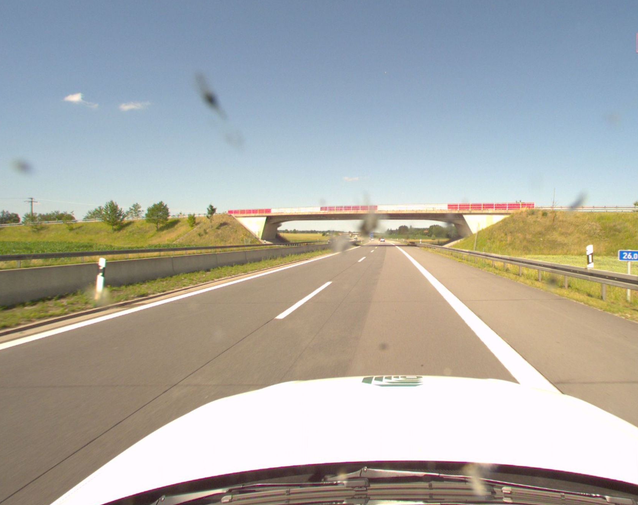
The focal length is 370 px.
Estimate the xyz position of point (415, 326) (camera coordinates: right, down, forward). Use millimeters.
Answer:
(1691, 1253, 6221)

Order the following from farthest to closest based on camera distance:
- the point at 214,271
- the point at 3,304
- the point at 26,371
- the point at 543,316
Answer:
1. the point at 214,271
2. the point at 3,304
3. the point at 543,316
4. the point at 26,371

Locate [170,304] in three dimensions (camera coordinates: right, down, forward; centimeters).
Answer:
(-346, 123, 989)

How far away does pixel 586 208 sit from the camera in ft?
163

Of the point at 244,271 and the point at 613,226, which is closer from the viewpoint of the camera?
the point at 244,271

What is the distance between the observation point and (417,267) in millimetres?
18772

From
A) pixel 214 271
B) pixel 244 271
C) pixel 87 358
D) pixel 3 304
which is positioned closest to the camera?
pixel 87 358

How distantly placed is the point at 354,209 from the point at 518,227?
106 feet

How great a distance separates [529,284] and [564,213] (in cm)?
4267

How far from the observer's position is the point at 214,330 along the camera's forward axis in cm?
686

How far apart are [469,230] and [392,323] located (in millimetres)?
55453

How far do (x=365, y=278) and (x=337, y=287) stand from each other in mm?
2450

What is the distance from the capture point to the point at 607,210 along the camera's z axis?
47.9 m

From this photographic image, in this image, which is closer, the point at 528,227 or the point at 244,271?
the point at 244,271

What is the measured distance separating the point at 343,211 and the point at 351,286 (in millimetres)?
60634

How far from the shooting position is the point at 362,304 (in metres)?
8.68

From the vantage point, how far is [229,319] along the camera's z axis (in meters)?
7.78

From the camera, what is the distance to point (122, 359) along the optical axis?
5.48 metres

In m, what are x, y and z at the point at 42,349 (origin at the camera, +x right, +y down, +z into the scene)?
(-3.90, 1.37, 6.30)

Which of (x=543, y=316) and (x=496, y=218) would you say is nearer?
(x=543, y=316)

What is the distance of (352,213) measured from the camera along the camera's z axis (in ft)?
230

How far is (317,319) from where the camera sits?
23.8ft

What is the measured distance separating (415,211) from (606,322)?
57.3 metres
